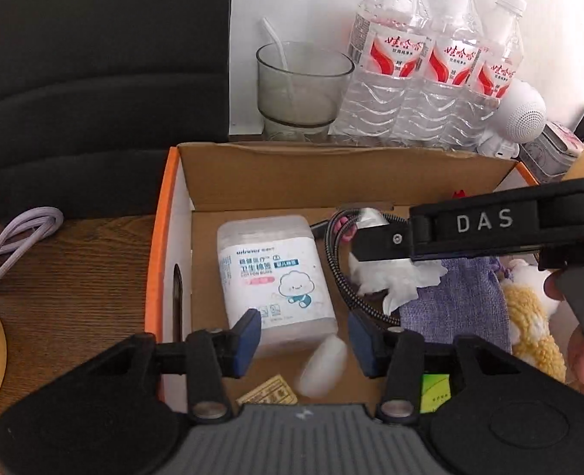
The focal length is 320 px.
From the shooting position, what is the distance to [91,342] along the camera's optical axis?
0.620ft

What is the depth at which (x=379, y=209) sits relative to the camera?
287mm

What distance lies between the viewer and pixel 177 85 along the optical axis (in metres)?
0.181

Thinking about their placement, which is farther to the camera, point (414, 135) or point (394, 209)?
point (414, 135)

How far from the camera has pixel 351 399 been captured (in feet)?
0.623

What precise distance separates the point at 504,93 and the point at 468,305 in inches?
10.07

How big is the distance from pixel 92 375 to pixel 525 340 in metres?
0.237

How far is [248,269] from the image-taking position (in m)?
0.191

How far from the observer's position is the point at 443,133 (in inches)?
12.77

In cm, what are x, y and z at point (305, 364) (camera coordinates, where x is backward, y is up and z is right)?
(-20.0, -8.3, 0.8)

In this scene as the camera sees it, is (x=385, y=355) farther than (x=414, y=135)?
No

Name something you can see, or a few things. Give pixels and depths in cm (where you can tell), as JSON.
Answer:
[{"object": "lilac pouch", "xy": [466, 306], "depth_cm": 19.1}, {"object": "grey cord", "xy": [15, 237]}, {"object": "swab tub", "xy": [275, 276], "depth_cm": 19.1}, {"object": "bench", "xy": [84, 276], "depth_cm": 21.8}, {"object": "blurred white wad", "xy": [324, 364], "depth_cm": 18.1}]

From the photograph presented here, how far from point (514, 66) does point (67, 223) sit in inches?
18.78

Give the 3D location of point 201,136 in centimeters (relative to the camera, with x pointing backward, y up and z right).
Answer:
(-21.7, 7.2, -6.6)

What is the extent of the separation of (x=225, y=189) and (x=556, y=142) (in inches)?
18.39

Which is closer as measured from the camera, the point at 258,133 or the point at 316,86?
the point at 316,86

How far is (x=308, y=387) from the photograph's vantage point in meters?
0.180

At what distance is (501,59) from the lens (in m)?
0.242
